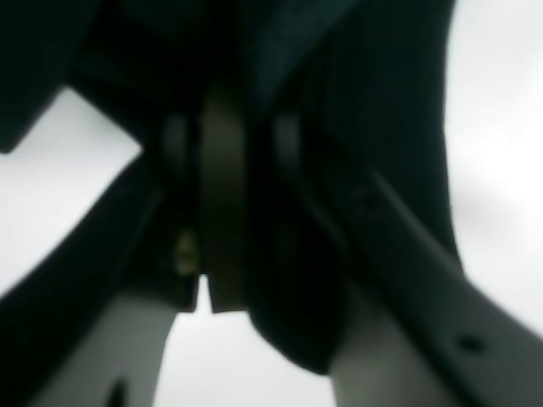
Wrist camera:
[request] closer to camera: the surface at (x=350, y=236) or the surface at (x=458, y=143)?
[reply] The surface at (x=350, y=236)
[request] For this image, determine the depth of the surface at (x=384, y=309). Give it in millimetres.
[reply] 67mm
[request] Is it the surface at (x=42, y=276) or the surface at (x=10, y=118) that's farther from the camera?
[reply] The surface at (x=10, y=118)
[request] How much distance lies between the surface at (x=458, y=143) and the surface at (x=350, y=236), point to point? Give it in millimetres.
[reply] 89mm
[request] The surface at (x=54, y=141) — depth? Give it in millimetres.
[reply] 161mm
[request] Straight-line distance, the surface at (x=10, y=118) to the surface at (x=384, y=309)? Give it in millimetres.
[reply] 123mm
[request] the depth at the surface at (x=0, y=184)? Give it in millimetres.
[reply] 167mm
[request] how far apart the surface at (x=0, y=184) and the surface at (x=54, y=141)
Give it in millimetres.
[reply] 23mm
